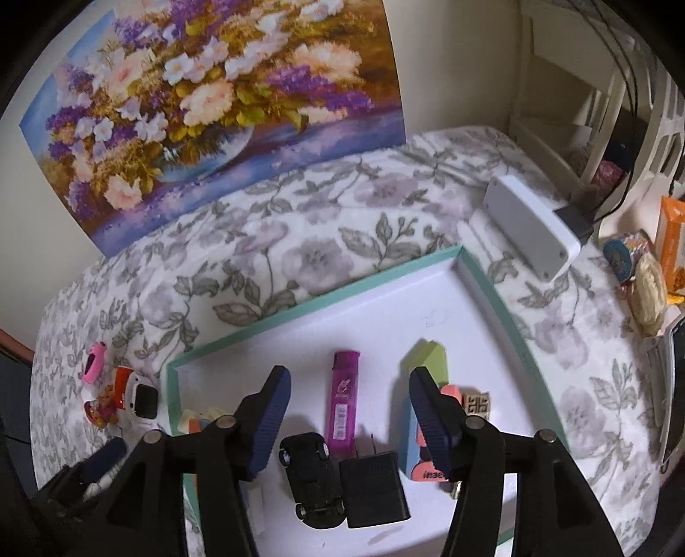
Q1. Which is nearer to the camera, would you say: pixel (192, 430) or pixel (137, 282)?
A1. pixel (192, 430)

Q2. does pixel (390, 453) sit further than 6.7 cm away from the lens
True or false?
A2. true

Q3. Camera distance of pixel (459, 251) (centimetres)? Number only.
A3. 20.7

